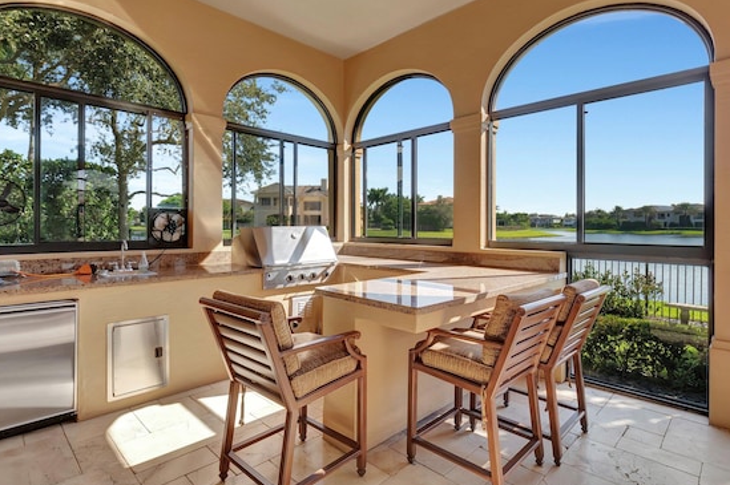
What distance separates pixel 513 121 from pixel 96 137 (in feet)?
11.9

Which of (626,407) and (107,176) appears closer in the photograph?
(626,407)

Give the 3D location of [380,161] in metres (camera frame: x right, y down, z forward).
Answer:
(0.20, -0.99, 4.88)

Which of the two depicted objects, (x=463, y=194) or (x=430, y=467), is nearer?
(x=430, y=467)

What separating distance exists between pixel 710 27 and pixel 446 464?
10.4ft

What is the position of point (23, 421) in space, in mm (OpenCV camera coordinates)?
(-2042, 1072, 2439)

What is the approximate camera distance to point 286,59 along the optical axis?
4.43m

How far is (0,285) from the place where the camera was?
2.49 metres

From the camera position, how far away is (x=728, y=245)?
251 centimetres

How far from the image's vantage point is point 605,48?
125 inches

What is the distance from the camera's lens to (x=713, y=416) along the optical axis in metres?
2.56

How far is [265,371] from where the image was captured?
5.63ft

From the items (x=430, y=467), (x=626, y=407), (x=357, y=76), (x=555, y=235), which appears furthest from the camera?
(x=357, y=76)

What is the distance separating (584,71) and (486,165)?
1.08 m

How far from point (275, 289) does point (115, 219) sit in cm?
149

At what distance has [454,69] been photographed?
388 cm

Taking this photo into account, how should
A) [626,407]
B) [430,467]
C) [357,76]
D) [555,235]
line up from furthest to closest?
[357,76] > [555,235] > [626,407] > [430,467]

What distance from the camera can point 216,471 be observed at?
83.4 inches

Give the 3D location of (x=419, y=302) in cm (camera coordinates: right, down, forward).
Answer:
(28, 30, 203)

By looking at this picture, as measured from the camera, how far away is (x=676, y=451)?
7.45 ft

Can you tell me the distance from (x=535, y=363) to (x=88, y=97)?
376 centimetres

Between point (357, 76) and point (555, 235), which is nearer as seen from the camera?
point (555, 235)

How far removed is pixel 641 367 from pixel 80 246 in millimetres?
4485
